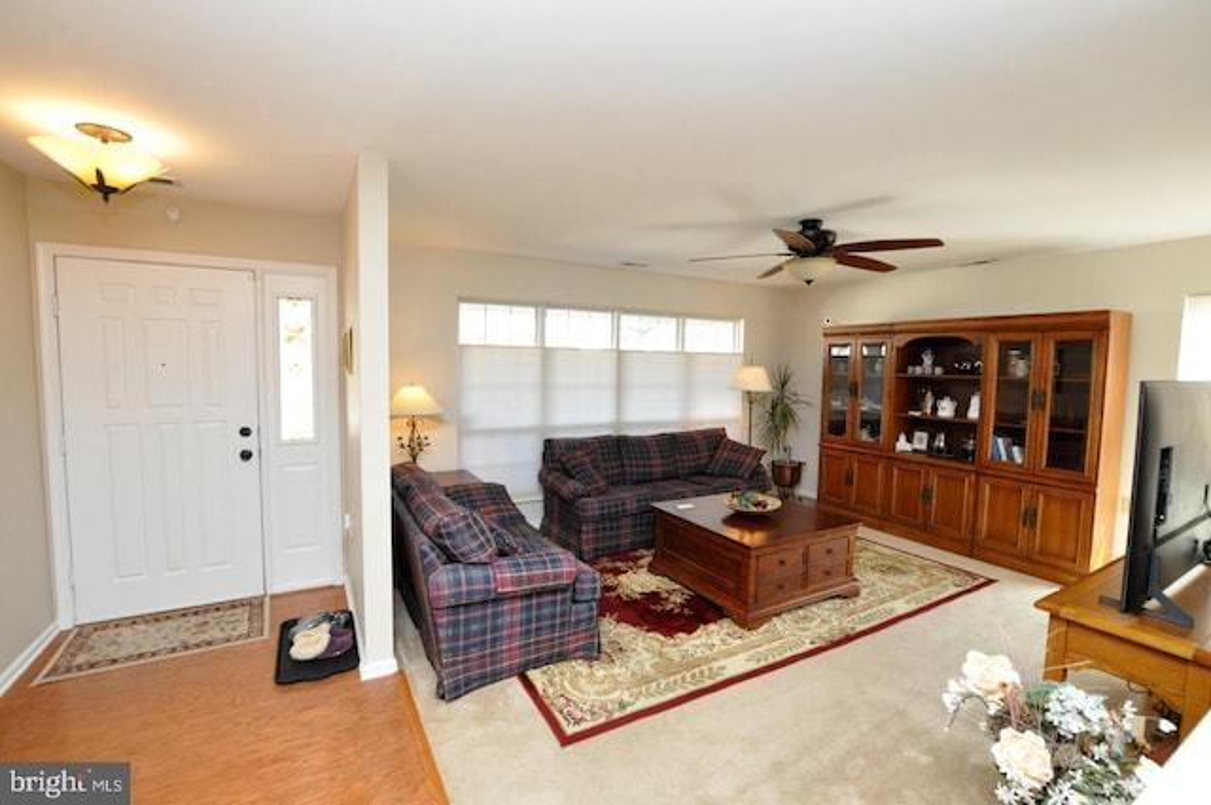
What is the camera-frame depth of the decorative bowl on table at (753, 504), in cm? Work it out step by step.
Opposite edges: (726, 503), (782, 503)
Actual size across the line of sight: about 38.8 cm
Size in the image = 782 - 726 = 56 px
Focal length: about 550 px
Depth = focal length * actual size / size in the image = 550 * 38.8 / 56 = 381.1 cm
